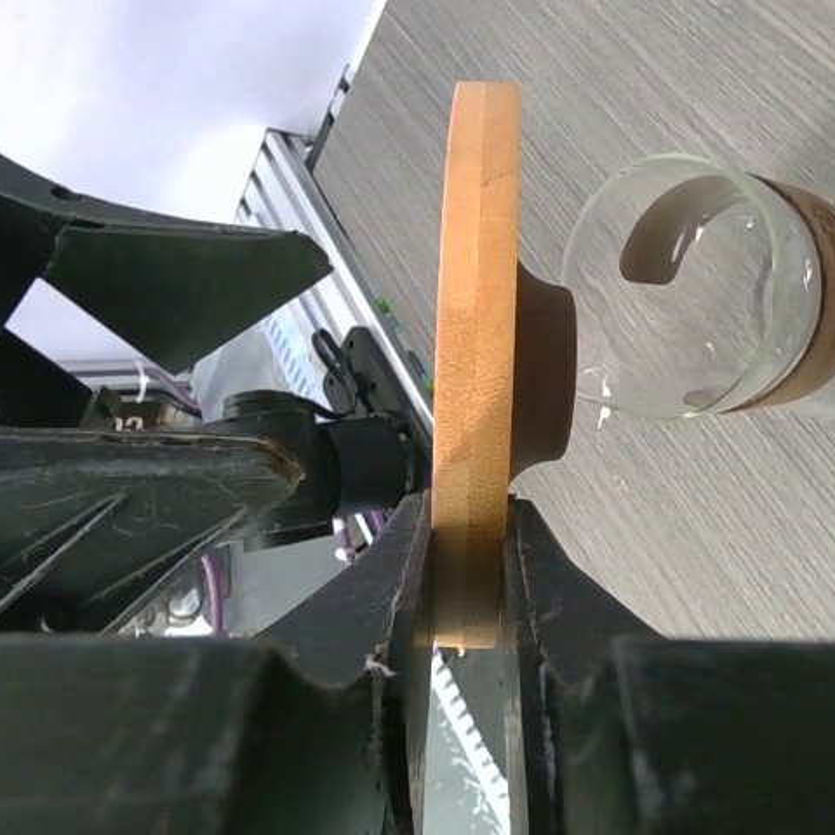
### To grasp the wooden disc at (482, 157), what opening width is needed? No need to be exact. Tell me briefly.
My estimate is 0.01 metres.

### Before I go further, how long is the wooden disc at (482, 157)? No need to be exact. Tell me briefly.
My estimate is 0.09 metres.

